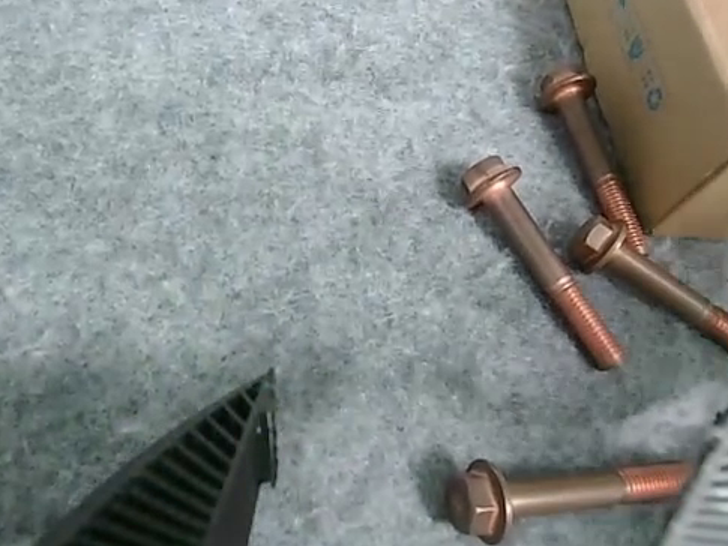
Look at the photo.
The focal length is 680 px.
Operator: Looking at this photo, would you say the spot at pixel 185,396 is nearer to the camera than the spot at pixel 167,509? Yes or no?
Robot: no
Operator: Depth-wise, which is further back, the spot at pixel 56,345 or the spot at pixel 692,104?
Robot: the spot at pixel 692,104
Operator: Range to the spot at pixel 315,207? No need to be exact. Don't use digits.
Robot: twenty centimetres
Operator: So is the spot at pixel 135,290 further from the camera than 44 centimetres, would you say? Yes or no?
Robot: no
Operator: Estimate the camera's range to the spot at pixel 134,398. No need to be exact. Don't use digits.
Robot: sixteen centimetres
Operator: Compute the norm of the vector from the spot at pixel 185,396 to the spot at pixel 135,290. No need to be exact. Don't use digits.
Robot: three centimetres
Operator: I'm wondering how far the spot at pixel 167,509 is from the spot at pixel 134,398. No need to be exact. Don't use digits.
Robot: eight centimetres
